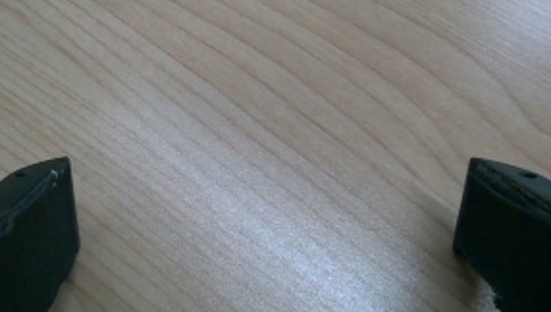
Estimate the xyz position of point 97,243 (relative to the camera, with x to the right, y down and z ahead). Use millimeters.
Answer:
(-43, 21, 96)

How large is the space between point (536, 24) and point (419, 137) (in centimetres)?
6.1

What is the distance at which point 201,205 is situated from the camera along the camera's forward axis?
0.103 m

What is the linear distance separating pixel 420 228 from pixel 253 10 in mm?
82

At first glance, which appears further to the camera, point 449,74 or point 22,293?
point 449,74

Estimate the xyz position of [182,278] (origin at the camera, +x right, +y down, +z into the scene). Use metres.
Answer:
(-0.022, 0.028, 0.095)

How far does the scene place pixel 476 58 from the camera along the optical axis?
13.2 centimetres

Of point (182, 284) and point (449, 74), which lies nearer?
point (182, 284)

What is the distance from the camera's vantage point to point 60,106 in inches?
4.39

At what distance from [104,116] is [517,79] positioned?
4.69 inches

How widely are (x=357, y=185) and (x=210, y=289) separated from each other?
45 mm

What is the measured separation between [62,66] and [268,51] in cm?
6.2

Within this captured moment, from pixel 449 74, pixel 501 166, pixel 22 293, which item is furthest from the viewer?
pixel 449 74

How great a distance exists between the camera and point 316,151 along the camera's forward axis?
0.371ft

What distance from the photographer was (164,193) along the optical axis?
0.103 m

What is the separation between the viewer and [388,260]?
0.102m

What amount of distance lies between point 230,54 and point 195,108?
2.1 cm

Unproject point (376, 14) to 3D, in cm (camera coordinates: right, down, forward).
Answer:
(3.2, -4.5, 13.7)

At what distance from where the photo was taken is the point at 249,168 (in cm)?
10.9

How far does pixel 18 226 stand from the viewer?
60 millimetres

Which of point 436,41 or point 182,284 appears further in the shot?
point 436,41

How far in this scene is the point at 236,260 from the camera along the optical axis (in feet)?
0.321

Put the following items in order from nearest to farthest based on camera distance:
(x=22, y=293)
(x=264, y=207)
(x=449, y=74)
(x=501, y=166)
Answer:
1. (x=22, y=293)
2. (x=501, y=166)
3. (x=264, y=207)
4. (x=449, y=74)
